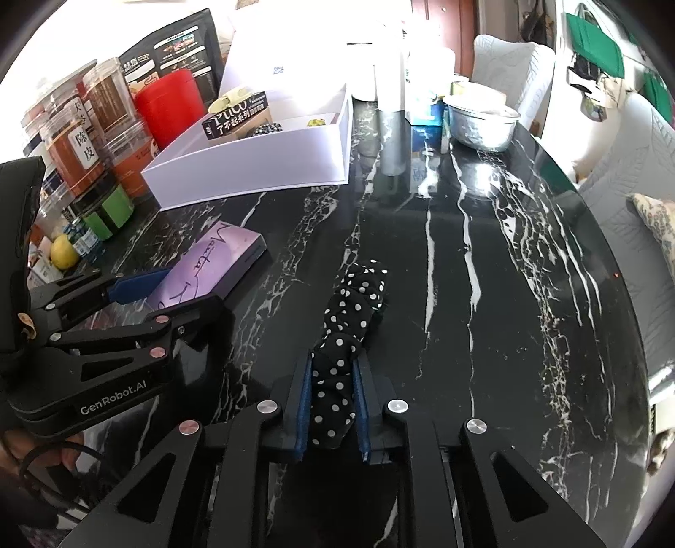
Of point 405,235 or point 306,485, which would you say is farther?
point 405,235

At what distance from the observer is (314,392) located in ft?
0.341

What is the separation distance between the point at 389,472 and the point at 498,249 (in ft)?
0.524

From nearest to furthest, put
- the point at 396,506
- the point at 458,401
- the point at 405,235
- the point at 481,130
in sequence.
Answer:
the point at 396,506, the point at 458,401, the point at 405,235, the point at 481,130

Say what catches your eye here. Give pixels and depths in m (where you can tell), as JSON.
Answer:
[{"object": "black polka-dot scrunchie", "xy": [350, 304], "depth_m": 0.125}, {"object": "lemon", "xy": [63, 251]}]

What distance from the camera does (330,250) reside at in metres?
0.178

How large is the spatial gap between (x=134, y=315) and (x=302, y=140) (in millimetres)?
202

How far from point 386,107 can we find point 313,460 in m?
0.447

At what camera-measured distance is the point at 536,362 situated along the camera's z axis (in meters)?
0.110

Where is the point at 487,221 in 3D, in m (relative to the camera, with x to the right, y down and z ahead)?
(0.124, -0.053, 0.176)

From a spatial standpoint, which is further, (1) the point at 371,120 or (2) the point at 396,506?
(1) the point at 371,120

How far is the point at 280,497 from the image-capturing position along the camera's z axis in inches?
3.67

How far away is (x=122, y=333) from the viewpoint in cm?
9.0

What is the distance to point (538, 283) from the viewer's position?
0.453 feet

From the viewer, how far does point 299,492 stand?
3.72 inches

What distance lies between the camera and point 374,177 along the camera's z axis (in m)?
0.224

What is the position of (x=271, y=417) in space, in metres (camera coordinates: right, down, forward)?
(-0.019, 0.040, 0.072)
